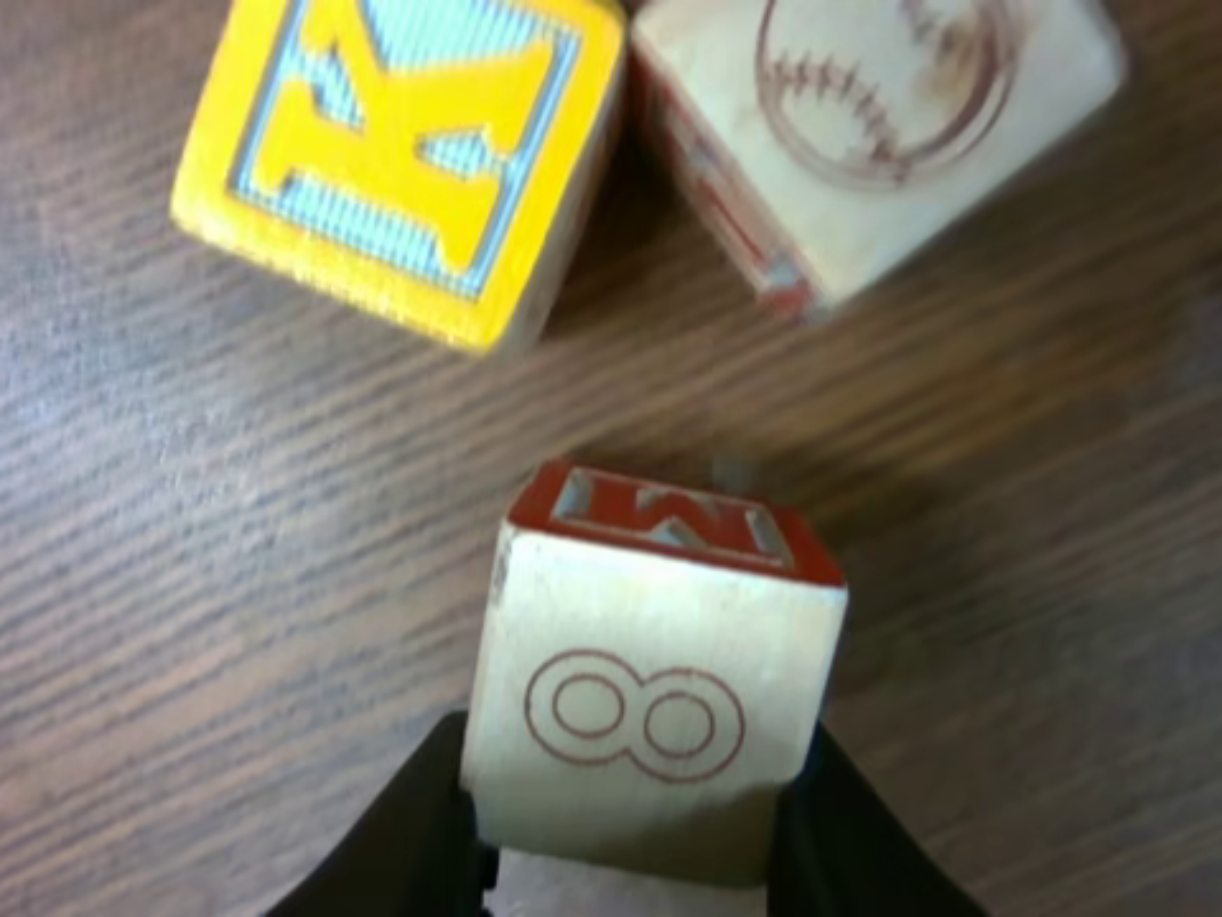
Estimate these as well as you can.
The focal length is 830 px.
If this photo were flipped upside down, would the yellow cube at (395,151) appear above the circle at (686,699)? Answer: No.
In an unmirrored copy of the camera image, which side of the yellow cube at (395,151) would the circle appear on: left or right? Answer: Right.
Exchanging the circle with the yellow cube at (395,151), does the circle travel toward the image's right or left side? Answer: Left.
